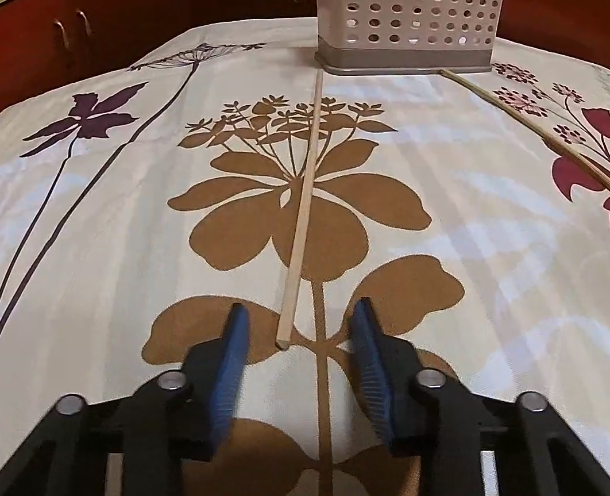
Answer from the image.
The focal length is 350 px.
viewer distance to the spot at column 340, row 435:
10 cm.
proximity winner the spot at column 256, row 338 vs the spot at column 118, row 443:
The spot at column 118, row 443.
camera proximity the spot at column 318, row 214 vs the spot at column 257, row 277:
The spot at column 257, row 277.
which nearer the spot at column 516, row 107 vs the spot at column 383, row 249:
The spot at column 383, row 249.
